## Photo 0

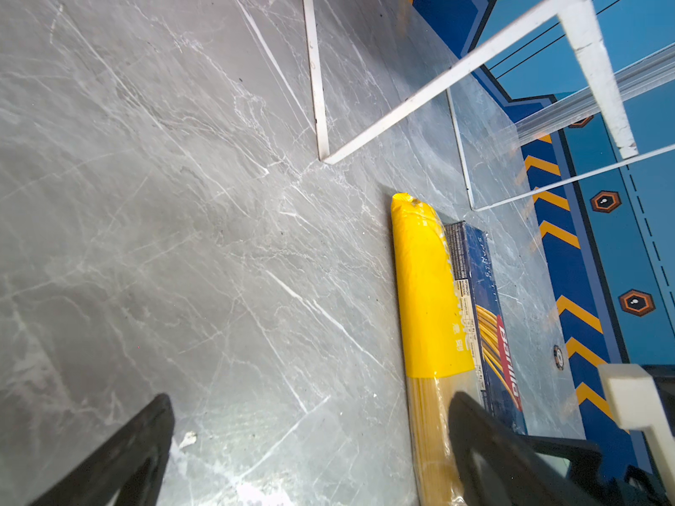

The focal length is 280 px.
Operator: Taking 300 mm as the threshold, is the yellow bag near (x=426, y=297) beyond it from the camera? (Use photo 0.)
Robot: no
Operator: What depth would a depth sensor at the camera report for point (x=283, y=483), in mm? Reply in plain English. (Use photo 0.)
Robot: Somewhere near 161 mm.
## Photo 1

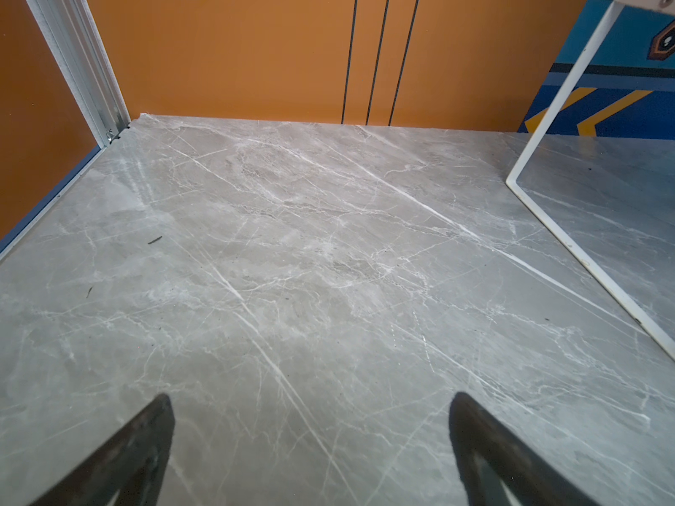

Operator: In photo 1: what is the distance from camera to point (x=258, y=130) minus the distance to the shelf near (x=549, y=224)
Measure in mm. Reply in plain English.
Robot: I'd say 79 mm.
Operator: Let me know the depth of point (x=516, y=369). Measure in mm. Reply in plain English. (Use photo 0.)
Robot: 419 mm or so.
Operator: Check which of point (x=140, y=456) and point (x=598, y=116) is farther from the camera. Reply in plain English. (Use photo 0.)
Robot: Point (x=598, y=116), I'd say.
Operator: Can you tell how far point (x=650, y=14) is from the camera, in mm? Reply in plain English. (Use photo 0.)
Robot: It's roughly 534 mm from the lens.
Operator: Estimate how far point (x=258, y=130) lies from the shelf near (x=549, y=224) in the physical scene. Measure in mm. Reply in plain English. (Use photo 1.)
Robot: Estimated: 345 mm.
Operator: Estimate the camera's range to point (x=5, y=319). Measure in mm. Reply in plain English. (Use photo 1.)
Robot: It's 168 mm away.
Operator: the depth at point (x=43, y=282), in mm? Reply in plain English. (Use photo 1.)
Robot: The depth is 189 mm.
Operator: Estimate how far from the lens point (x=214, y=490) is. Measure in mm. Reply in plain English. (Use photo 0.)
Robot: Roughly 136 mm.
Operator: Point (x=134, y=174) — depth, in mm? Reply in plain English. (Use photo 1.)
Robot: Depth: 281 mm.
